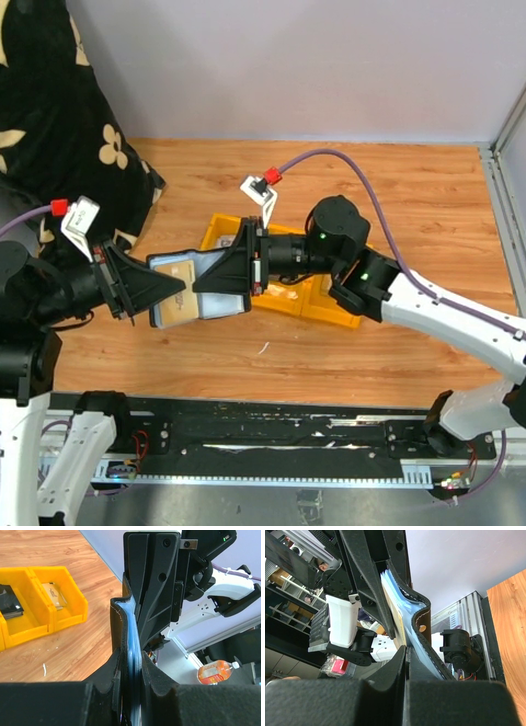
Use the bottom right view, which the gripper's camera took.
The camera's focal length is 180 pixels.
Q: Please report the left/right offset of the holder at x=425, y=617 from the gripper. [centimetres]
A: 1.3 cm to the right, more or less.
